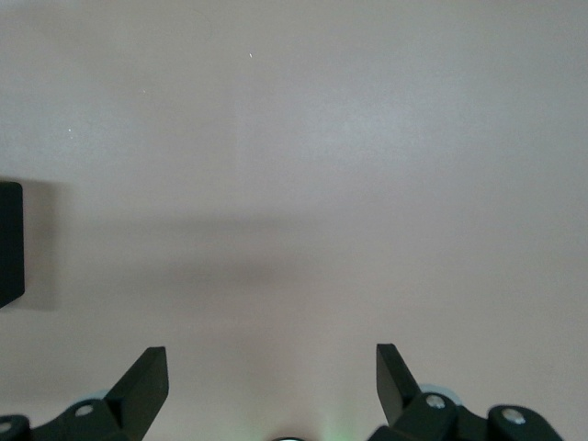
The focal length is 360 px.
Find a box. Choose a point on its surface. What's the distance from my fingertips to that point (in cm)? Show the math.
Where the fingertips would meet: at (272, 351), depth ≈ 16.4 cm
Box: at (8, 244), depth ≈ 62.2 cm
Ahead = object depth - fingertip depth = 62.2 - 16.4 = 45.8 cm
Right of the fingertips ≈ -49.7 cm
Down from the fingertips ≈ -1.9 cm
Straight-line distance = √(ahead² + right² + down²) = √(45.8² + (-49.7)² + (-1.9)²) = 67.6 cm
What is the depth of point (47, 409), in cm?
72.4
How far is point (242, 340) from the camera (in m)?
0.685
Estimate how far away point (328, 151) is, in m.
0.622
